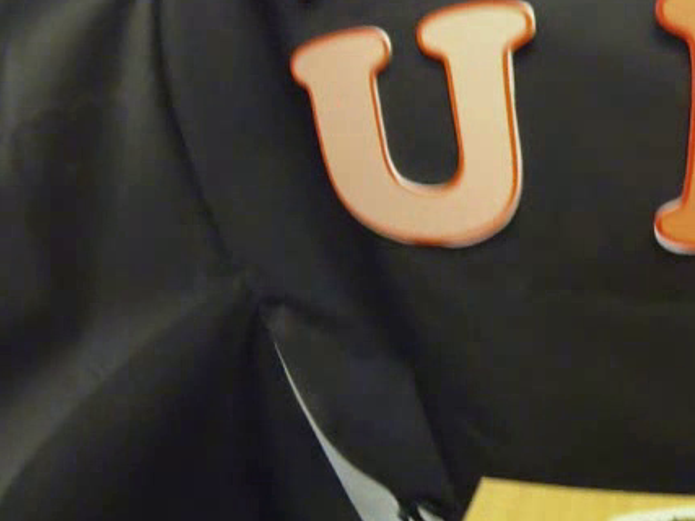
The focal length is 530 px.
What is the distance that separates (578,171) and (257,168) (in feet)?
1.475

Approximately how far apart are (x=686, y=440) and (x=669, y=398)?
0.296 ft

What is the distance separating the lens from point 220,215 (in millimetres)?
797

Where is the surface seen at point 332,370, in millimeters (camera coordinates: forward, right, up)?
(862, -30, -199)

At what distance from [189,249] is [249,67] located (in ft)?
0.989

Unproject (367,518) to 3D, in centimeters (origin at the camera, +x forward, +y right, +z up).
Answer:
(110.5, -1.0, -66.2)

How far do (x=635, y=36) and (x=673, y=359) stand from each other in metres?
0.397

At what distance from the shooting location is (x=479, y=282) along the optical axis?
58.0cm

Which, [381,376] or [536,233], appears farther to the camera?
[381,376]

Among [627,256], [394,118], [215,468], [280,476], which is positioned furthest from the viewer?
[280,476]

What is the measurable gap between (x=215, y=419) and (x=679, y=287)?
701 mm

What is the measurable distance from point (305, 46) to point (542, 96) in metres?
0.303

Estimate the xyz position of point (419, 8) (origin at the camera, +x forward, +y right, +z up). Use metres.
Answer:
(0.477, 0.036, 0.285)

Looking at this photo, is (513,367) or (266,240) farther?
(266,240)

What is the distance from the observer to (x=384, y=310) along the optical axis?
2.409 ft

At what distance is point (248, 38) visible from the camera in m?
0.659

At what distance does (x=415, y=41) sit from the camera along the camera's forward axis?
0.494m

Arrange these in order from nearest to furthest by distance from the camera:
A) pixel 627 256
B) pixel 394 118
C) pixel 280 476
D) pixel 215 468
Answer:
pixel 627 256 < pixel 394 118 < pixel 215 468 < pixel 280 476

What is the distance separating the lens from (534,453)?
0.689 meters

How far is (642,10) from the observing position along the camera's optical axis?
1.160 feet

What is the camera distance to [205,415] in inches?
30.62

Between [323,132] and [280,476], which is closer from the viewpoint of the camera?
[323,132]

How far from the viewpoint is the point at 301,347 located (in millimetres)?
858
